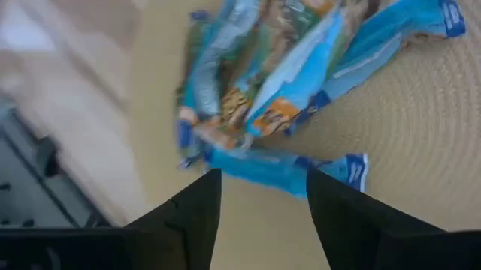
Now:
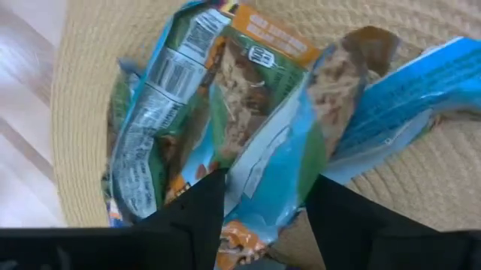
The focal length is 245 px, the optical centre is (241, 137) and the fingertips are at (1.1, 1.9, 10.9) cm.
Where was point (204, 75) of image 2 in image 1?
[257, 17]
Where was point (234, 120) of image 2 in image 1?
[274, 47]
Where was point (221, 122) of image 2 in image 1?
[265, 49]
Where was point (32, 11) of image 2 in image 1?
out of view
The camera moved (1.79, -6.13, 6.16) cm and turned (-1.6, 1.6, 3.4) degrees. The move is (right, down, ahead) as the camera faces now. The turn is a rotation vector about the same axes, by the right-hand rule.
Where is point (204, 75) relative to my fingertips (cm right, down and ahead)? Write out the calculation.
In image 1: (257, 17)
Lens distortion: small
With the camera's turn undone = (257, 17) rotated by (1.6, -1.6, -3.4) degrees = (243, 8)
Parallax in y = 8 − 75 = -67 px
Pixels from centre = 8 − 137 = -129 px
Depth = (focal length × move down − pixels from centre × move ahead) / parallax = (245 × (-6.13) − (-129) × 6.16) / (-67) = (-1501.85 − (-794.64)) / (-67) = -707.21 / (-67) = 10.6 cm
Right of the camera = (x − centre x) × depth / focal length = (204 − 241) × 10.6 / 245 = -1.6 cm
Down from the camera = (y − centre y) × depth / focal length = (75 − 137) × 10.6 / 245 = -2.7 cm
From the fingertips = (right, down, depth) − fingertips = (-1.6, -2.7, 10.6) − (1.1, 1.9, 10.9) = (-2.7, -4.6, -0.3) cm
Between the fingers? no
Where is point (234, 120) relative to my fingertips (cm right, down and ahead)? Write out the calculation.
In image 1: (274, 47)
Lens distortion: small
With the camera's turn undone = (274, 47) rotated by (1.6, -1.6, -3.4) degrees = (262, 38)
Parallax in y = 38 − 120 = -82 px
Pixels from centre = 38 − 137 = -99 px
Depth = (focal length × move down − pixels from centre × move ahead) / parallax = (245 × (-6.13) − (-99) × 6.16) / (-82) = (-1501.85 − (-609.84)) / (-82) = -892.01 / (-82) = 10.9 cm
Right of the camera = (x − centre x) × depth / focal length = (234 − 241) × 10.9 / 245 = -0.3 cm
Down from the camera = (y − centre y) × depth / focal length = (120 − 137) × 10.9 / 245 = -0.8 cm
From the fingertips = (right, down, depth) − fingertips = (-0.3, -0.8, 10.9) − (1.1, 1.9, 10.9) = (-1.4, -2.7, 0.0) cm
Between the fingers? no
